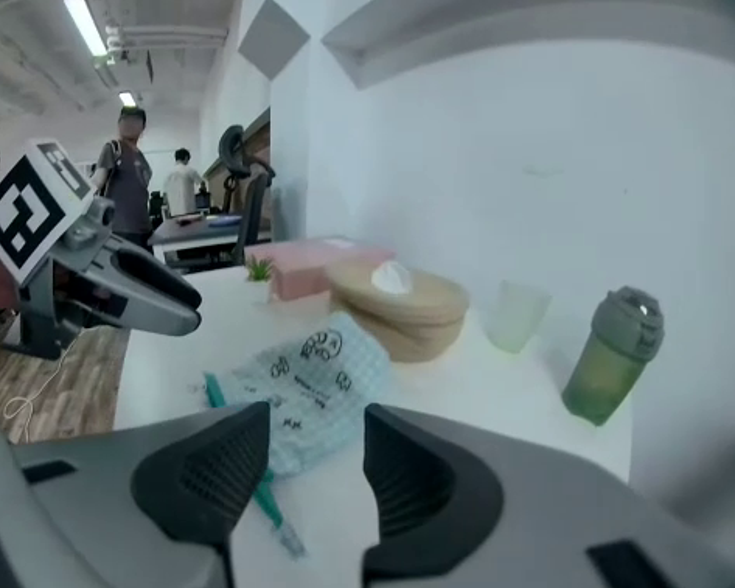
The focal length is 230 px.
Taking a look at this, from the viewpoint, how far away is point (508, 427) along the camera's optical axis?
224mm

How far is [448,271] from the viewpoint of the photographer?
0.625 meters

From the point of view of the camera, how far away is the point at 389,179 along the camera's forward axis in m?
0.703

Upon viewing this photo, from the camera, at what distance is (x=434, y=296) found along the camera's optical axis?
1.006 feet

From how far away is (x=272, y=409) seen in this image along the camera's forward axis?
189mm

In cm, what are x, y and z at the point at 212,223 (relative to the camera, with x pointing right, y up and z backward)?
(-105.4, 49.6, -134.1)

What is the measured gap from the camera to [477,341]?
0.376 metres

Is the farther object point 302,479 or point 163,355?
point 163,355

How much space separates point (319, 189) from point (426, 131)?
378mm

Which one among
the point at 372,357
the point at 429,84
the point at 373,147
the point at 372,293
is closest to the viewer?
the point at 372,357

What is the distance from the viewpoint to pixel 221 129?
1921 mm

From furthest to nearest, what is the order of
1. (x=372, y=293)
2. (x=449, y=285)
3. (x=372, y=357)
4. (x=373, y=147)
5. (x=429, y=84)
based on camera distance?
1. (x=373, y=147)
2. (x=429, y=84)
3. (x=449, y=285)
4. (x=372, y=293)
5. (x=372, y=357)

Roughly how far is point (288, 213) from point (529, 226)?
2.621 ft

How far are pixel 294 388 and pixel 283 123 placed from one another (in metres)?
0.976

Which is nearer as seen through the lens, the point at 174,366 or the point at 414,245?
the point at 174,366

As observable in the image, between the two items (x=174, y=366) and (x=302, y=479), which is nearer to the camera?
(x=302, y=479)

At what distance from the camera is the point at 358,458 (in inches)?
7.10

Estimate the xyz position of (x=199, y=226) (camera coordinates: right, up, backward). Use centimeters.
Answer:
(-115.1, 47.9, -132.5)

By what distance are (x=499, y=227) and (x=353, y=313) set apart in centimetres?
40.2

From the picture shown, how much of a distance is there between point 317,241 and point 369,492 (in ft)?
1.900

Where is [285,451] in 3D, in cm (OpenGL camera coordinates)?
(-6.2, -13.0, -16.1)

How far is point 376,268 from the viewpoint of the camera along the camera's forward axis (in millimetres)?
398

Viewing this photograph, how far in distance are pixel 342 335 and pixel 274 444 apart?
4.58 inches
